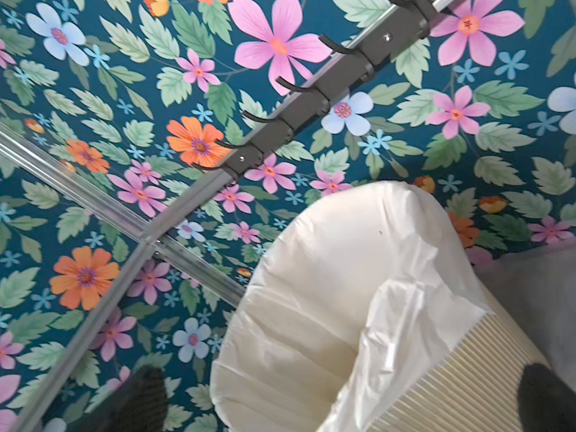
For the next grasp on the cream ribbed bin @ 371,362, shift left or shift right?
Right
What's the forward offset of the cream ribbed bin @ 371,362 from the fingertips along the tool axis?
4.5 inches
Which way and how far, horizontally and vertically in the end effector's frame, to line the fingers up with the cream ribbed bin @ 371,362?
1.0 inches right, then 5.4 inches down
